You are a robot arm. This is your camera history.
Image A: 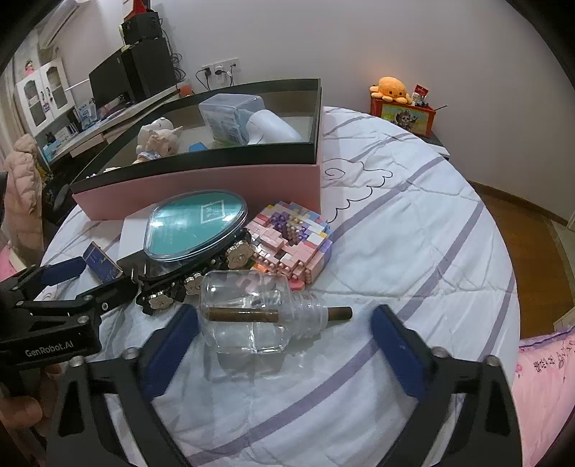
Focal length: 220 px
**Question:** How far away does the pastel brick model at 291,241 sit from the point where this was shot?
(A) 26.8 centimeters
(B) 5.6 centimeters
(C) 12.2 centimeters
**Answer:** (C) 12.2 centimeters

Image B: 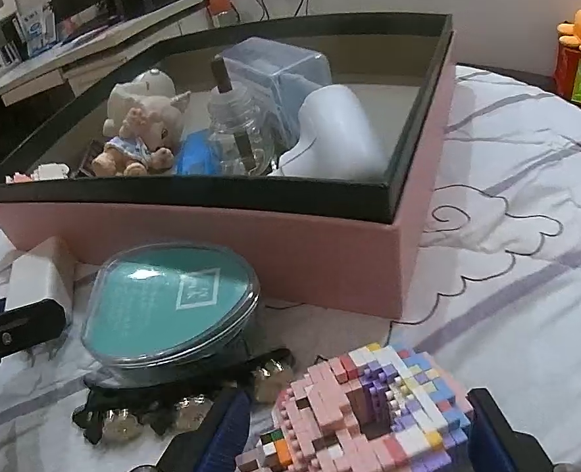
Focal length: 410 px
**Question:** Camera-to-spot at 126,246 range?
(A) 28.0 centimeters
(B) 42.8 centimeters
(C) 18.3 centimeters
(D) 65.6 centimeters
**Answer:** (C) 18.3 centimeters

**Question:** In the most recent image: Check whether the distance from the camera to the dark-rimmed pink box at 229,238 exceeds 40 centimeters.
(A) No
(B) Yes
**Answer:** (A) No

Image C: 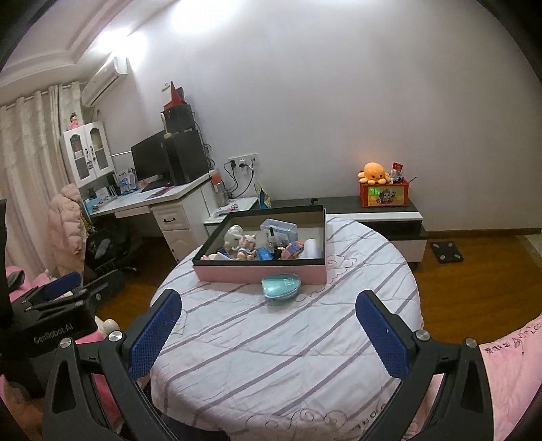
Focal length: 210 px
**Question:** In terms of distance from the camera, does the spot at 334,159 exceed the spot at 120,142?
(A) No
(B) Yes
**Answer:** (A) No

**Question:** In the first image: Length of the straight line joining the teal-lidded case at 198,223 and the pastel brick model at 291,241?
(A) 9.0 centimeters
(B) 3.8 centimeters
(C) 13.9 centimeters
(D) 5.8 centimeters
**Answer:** (D) 5.8 centimeters

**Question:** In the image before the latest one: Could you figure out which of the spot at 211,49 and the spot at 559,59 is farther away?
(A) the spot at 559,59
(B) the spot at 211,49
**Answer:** (A) the spot at 559,59

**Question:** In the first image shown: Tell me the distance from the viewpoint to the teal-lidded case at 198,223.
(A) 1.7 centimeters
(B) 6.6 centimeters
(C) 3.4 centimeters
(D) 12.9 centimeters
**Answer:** (D) 12.9 centimeters

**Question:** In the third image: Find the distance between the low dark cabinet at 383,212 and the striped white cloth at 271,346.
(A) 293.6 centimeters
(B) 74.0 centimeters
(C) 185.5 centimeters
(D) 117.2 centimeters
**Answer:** (D) 117.2 centimeters

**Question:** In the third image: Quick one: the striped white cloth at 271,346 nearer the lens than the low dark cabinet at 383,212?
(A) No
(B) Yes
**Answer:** (B) Yes

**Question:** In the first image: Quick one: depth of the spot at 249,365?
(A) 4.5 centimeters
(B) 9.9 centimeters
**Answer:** (B) 9.9 centimeters

